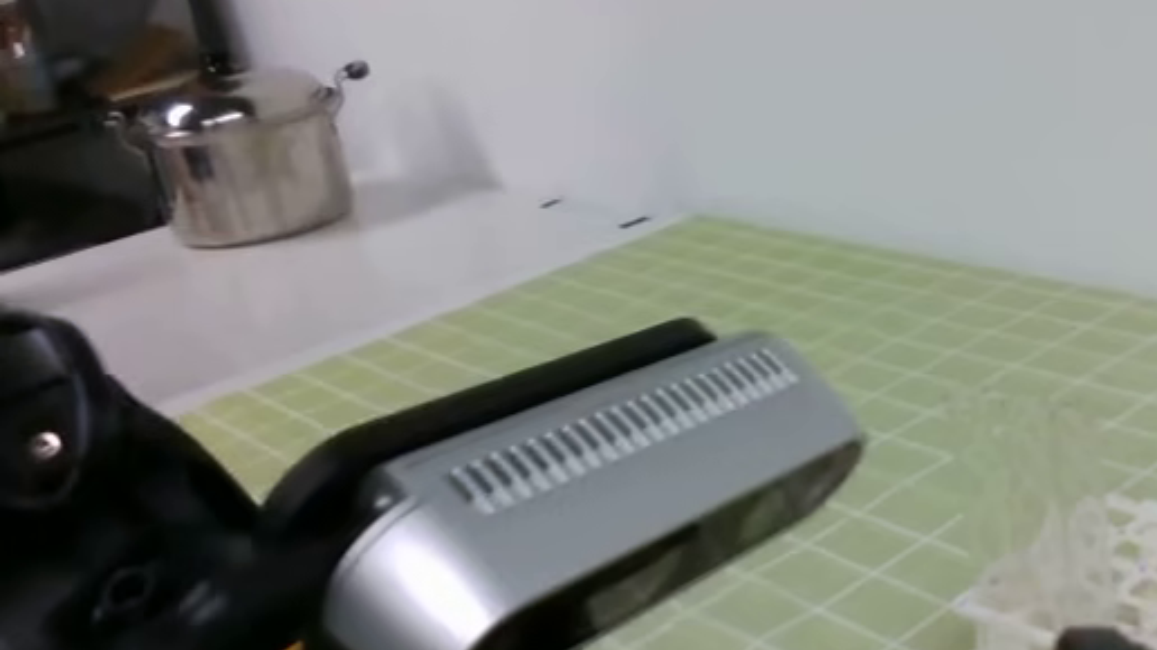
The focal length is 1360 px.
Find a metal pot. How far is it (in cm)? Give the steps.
Pixel: (241, 146)
Endpoints: (237, 72), (252, 241)
Size in the image = √((252 - 237)² + (241 - 72)²) = 170 px
True size ≈ 19.1 cm
Distance = focal length × true size / size in the image = 1360 × 19.1 / 170 = 152.8 cm
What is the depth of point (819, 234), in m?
1.164
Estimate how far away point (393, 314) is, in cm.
117.0
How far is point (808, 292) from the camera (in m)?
1.033
